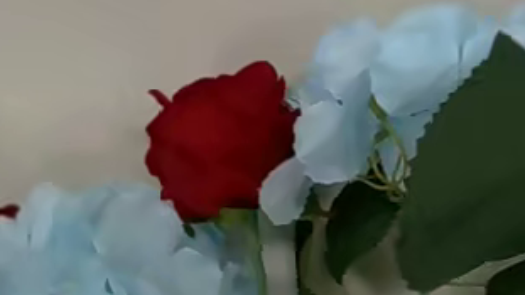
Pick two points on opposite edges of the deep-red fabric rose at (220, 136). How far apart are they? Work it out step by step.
Real size ~ 5.8 cm
Opposite edges: (204, 78), (241, 208)
Size in the image = sqrt((241 - 204)**2 + (208 - 78)**2) = 135 px
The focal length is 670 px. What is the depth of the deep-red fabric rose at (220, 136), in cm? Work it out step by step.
Distance = focal length * real size / size in the image = 670 * 5.8 / 135 = 28.8 cm
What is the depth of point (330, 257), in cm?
29.7
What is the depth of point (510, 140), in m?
0.20
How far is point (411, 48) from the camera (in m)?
0.23
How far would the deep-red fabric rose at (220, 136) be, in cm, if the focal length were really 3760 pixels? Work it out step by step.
Distance = focal length * real size / size in the image = 3760 * 5.8 / 135 = 161.5 cm
